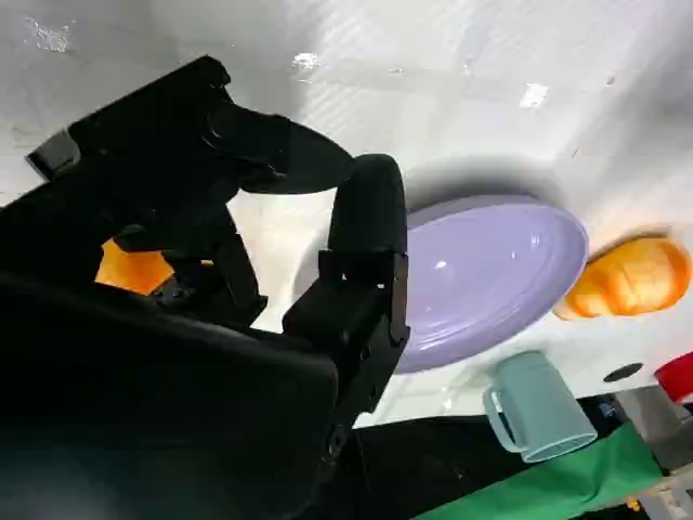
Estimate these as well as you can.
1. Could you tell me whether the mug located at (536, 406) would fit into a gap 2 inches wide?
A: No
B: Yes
A
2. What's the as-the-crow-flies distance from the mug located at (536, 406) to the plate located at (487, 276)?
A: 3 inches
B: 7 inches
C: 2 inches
B
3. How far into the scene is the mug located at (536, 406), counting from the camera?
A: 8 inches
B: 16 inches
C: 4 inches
B
